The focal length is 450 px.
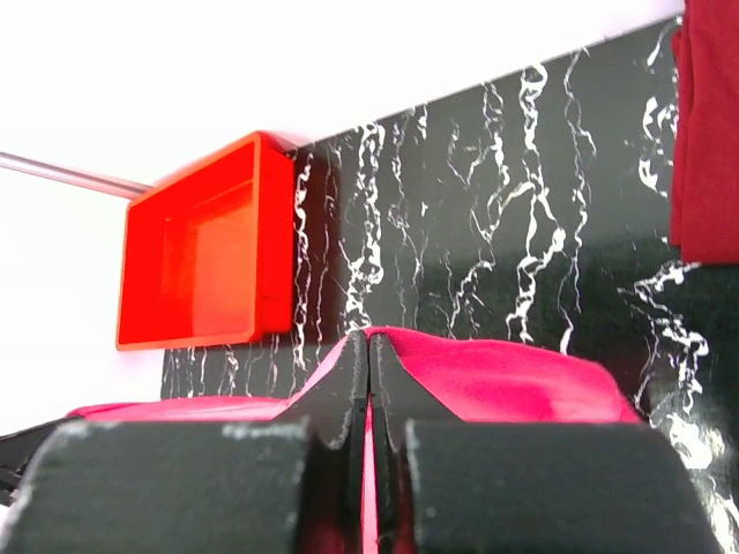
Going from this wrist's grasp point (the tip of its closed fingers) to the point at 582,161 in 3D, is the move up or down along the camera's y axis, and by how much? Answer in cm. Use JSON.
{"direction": "up", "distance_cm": 13.1}

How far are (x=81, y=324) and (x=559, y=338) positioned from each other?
811 millimetres

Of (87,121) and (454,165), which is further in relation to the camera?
(87,121)

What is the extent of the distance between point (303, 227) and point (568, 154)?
37.1 cm

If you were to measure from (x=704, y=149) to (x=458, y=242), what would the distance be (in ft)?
0.741

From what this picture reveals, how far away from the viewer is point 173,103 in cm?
56.2

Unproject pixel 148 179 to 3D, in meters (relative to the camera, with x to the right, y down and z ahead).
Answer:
(-0.426, -0.193, 0.847)

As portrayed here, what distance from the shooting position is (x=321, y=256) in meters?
0.623

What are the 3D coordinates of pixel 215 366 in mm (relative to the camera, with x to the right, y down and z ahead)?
(-267, 142, 757)

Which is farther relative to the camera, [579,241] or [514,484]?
[579,241]

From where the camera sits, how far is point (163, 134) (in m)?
0.649

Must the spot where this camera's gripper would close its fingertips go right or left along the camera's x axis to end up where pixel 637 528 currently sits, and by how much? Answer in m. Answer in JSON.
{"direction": "right", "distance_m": 0.019}

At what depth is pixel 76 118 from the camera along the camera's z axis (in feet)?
1.989

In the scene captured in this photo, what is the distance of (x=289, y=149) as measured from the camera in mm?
692

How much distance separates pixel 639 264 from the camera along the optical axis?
373 mm

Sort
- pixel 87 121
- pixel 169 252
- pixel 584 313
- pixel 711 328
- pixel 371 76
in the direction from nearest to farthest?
pixel 711 328
pixel 584 313
pixel 371 76
pixel 87 121
pixel 169 252

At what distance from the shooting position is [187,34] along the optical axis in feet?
1.415

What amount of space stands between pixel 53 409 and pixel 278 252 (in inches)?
20.38

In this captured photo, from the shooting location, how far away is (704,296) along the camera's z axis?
34.2 cm

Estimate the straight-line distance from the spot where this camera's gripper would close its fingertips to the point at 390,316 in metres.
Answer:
0.385

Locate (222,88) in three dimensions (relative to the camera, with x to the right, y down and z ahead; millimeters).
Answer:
(-178, -227, 526)

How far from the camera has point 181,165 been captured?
773 millimetres

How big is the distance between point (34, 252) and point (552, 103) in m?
0.834

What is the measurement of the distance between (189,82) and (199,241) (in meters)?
0.369

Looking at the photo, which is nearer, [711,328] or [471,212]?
[711,328]

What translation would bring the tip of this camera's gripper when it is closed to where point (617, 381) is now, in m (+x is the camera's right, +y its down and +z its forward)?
(0.204, 0.063, 0.224)

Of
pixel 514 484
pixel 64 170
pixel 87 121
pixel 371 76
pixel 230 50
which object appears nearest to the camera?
pixel 514 484
